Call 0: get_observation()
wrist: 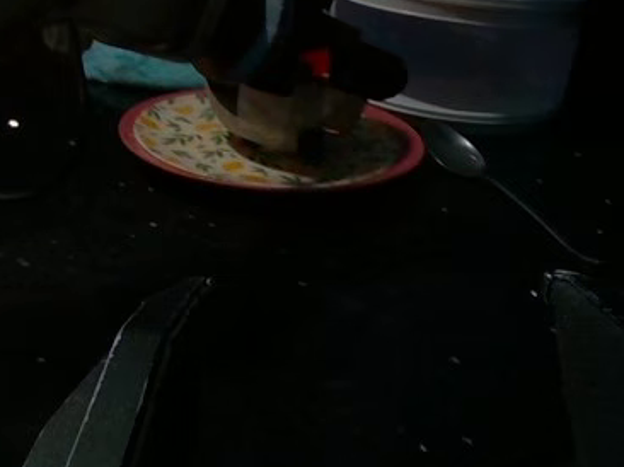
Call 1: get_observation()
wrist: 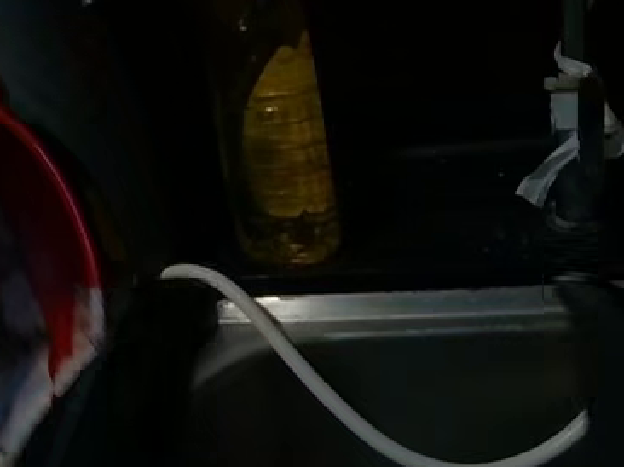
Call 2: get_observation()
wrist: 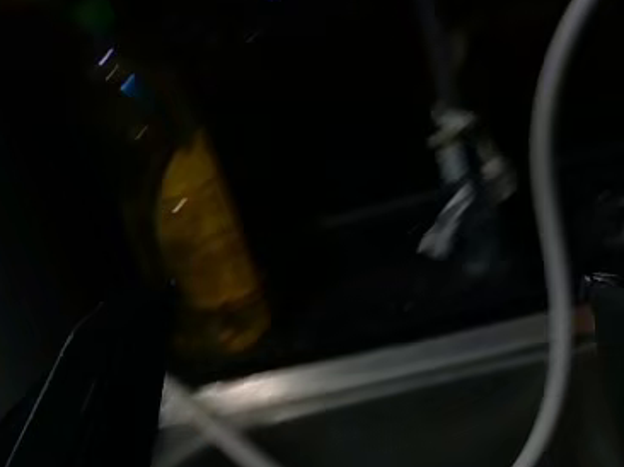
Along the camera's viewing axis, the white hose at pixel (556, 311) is forty-three centimetres out.
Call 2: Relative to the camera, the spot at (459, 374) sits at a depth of forty-five centimetres.
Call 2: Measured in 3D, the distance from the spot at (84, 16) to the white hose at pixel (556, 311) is thirty-six centimetres.
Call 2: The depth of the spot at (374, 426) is forty-six centimetres.
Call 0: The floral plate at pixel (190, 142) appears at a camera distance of forty-eight centimetres.
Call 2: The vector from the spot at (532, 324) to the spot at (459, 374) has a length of six centimetres.
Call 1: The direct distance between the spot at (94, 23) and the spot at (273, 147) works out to fourteen centimetres.
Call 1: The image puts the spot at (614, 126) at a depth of thirty-nine centimetres.
